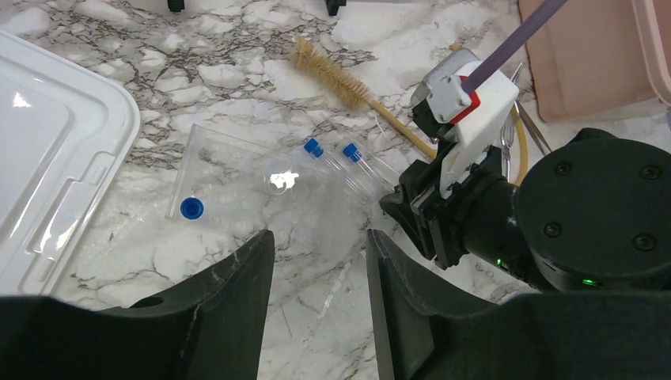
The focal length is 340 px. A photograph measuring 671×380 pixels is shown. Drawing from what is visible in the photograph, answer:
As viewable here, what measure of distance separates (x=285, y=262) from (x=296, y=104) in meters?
0.150

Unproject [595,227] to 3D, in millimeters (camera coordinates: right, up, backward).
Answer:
(96, -12, -126)

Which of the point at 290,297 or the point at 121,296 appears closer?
the point at 121,296

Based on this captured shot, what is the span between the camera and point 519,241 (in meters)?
0.205

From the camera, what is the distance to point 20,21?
0.257 m

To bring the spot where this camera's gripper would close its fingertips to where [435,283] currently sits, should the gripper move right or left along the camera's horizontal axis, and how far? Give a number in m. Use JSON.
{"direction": "right", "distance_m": 0.032}

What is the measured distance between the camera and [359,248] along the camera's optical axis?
1.113 ft

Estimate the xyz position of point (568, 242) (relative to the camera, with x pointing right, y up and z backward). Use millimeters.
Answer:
(87, -18, -129)

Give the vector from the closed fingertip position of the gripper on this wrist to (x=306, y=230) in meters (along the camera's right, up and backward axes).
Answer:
(-0.023, -0.015, -0.171)

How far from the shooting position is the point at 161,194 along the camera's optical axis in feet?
0.914

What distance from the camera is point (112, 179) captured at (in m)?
0.259

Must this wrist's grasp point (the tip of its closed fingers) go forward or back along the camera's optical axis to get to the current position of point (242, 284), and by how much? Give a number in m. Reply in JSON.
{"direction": "back", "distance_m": 0.055}

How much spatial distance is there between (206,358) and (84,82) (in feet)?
0.901

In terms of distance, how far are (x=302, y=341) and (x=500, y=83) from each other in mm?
258

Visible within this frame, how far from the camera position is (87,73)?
0.256 meters

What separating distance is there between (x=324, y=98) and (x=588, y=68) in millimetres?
307

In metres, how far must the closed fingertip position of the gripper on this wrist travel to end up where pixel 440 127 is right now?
0.095

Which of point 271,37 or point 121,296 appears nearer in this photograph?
point 121,296

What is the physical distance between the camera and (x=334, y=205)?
334 mm

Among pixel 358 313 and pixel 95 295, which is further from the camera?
pixel 358 313

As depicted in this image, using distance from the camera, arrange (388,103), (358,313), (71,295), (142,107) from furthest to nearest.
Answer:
(388,103), (358,313), (142,107), (71,295)

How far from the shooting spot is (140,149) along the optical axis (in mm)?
277

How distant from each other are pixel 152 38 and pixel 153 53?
1.4 centimetres

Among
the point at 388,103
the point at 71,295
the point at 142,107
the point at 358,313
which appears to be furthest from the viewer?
the point at 388,103

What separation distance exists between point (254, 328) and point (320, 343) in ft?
0.740

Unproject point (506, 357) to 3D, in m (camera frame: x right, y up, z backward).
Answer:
(0.020, -0.019, -0.040)

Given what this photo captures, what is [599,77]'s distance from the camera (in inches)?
14.90
